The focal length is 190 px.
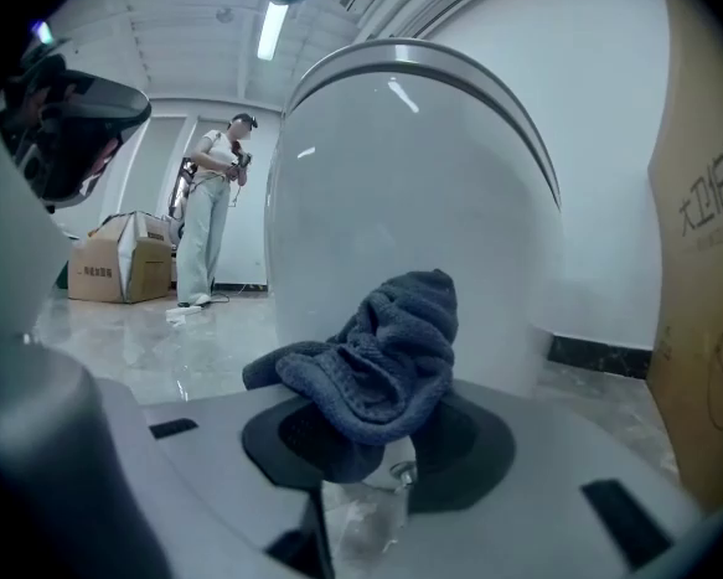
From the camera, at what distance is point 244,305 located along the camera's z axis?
1391 millimetres

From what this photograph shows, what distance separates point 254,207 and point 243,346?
2.240 m

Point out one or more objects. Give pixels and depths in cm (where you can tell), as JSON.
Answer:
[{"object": "toilet", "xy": [399, 206]}, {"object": "person", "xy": [211, 211], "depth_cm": 142.0}, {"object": "glossy floor", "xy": [165, 342]}, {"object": "printed cardboard box", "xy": [722, 280]}, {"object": "bunched blue-grey cloth", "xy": [381, 355]}]

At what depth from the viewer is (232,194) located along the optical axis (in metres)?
2.064

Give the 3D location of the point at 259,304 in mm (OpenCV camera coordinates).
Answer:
(-850, 127, 1497)

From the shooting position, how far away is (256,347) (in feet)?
2.179

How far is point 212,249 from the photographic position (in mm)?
1565

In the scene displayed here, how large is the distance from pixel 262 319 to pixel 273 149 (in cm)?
255.0

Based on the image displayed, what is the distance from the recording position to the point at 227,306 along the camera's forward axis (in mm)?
1305

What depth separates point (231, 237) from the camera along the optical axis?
2130 millimetres

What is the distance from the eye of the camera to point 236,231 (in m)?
2.151

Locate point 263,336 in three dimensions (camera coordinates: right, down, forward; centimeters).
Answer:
(-43.4, 20.8, 78.6)

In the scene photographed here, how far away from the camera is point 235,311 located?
117.0cm
